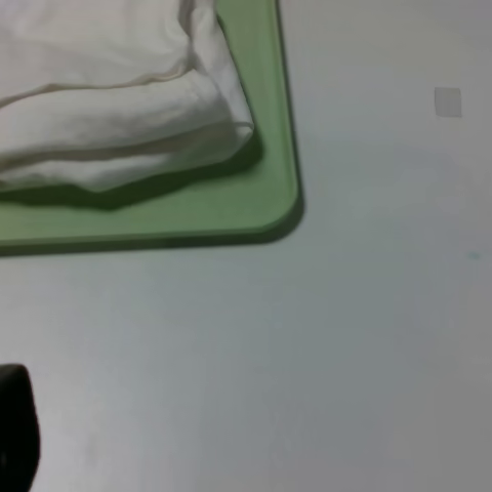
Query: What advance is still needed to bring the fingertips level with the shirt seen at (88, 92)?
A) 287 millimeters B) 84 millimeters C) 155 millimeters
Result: A) 287 millimeters
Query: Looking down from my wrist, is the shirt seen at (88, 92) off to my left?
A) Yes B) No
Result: A) Yes
